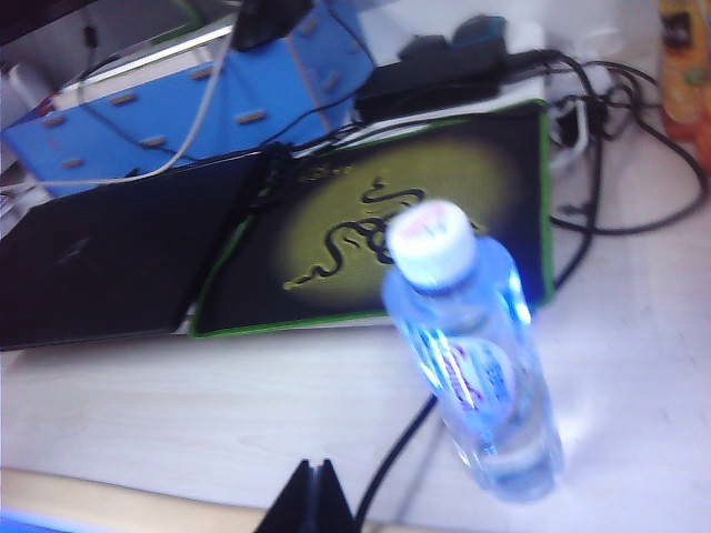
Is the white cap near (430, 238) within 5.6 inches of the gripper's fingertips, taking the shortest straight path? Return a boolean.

true

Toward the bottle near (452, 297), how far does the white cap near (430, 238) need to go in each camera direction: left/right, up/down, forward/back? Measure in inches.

right: 0.4 inches; down: 0.9 inches; forward: 0.4 inches

